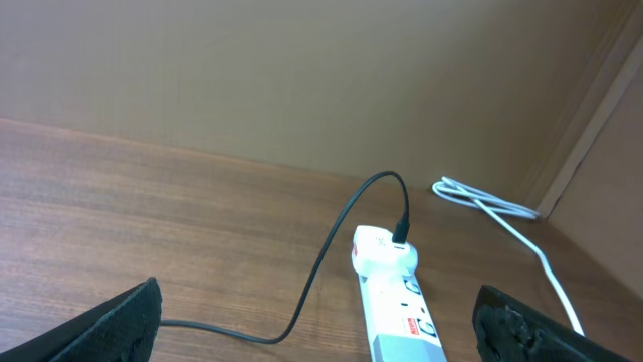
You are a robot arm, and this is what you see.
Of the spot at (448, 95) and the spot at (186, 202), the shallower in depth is the spot at (186, 202).
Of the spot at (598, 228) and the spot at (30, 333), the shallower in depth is the spot at (30, 333).
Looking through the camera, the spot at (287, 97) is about 567 mm away.
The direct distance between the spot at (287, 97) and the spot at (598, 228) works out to 561 mm.
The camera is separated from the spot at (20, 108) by 562 mm.
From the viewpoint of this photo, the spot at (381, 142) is 609 mm away.
